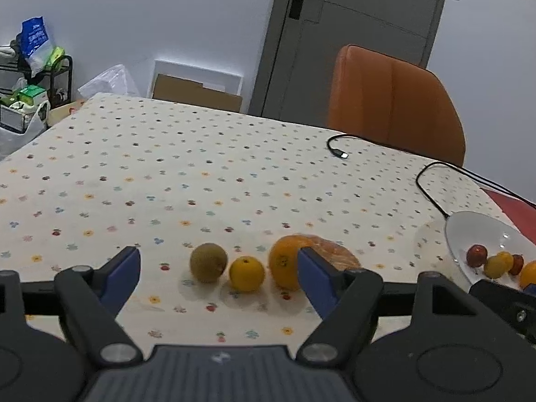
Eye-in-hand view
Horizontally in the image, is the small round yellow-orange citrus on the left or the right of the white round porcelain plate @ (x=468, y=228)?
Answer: left
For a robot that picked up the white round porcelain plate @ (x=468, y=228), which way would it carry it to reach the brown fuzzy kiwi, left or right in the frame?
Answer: left
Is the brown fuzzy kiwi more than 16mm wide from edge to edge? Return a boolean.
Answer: true
